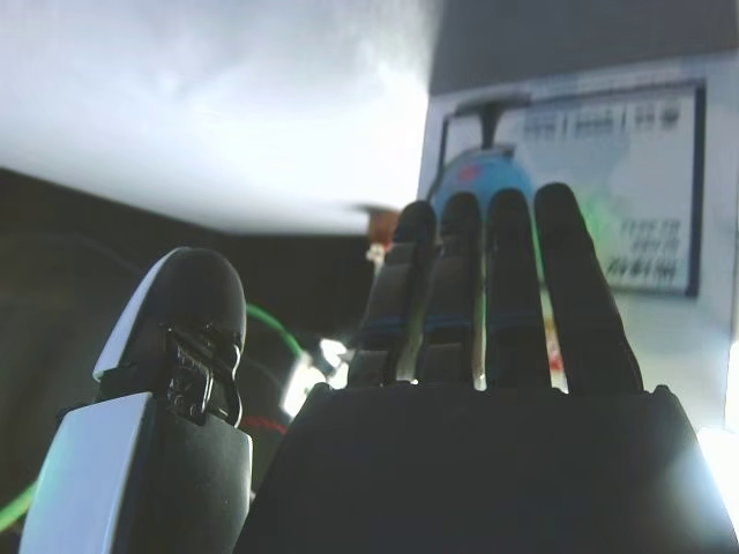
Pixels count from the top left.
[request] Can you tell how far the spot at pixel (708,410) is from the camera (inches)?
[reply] About 5.5 inches.
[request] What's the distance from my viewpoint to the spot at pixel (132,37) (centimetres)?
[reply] About 21.8 centimetres.
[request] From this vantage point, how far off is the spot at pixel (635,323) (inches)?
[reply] About 6.2 inches.
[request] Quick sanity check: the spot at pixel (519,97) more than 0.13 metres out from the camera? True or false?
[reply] True.
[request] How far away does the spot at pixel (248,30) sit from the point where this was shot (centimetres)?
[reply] About 19.7 centimetres.
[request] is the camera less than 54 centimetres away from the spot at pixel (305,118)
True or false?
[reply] True.
